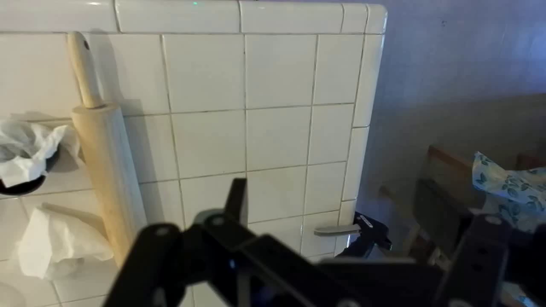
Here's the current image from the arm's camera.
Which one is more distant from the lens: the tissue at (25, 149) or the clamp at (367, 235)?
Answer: clamp
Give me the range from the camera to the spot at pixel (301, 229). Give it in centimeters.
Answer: 62.7
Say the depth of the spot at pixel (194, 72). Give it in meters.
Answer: 0.446
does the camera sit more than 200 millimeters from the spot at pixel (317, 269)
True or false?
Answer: false
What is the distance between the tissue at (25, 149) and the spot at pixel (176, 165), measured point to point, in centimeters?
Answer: 19.0
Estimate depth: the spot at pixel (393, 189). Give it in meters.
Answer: 1.951
